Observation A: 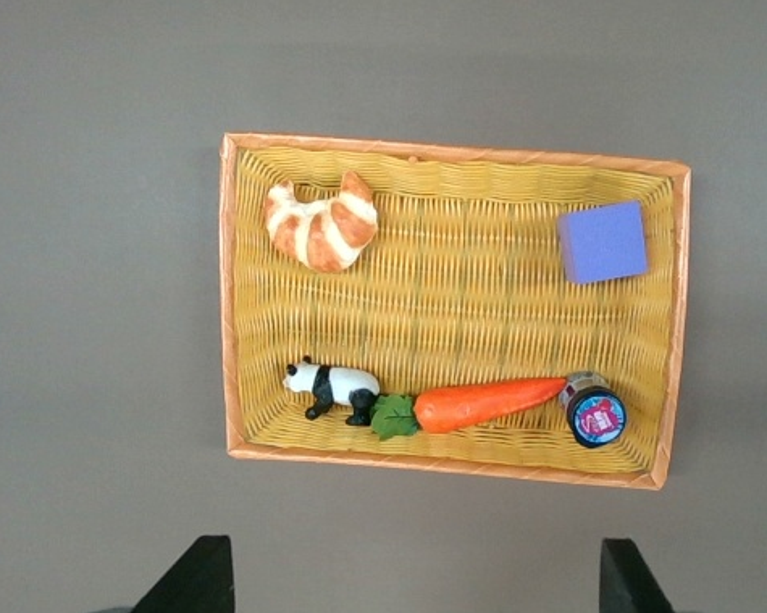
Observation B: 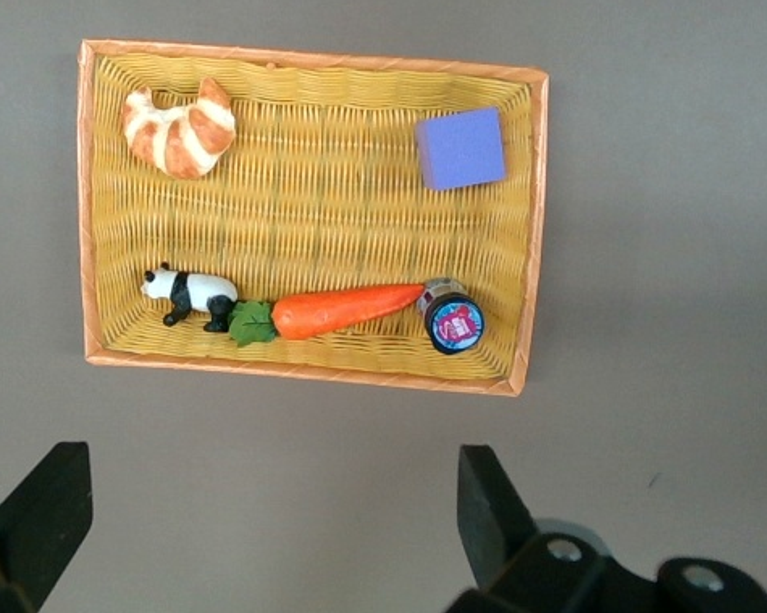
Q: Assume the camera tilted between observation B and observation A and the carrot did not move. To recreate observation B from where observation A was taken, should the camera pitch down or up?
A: Down.
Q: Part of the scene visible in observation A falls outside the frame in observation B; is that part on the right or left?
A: Left.
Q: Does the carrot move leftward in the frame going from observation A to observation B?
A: Yes.
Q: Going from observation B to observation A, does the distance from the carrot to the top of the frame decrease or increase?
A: Increase.
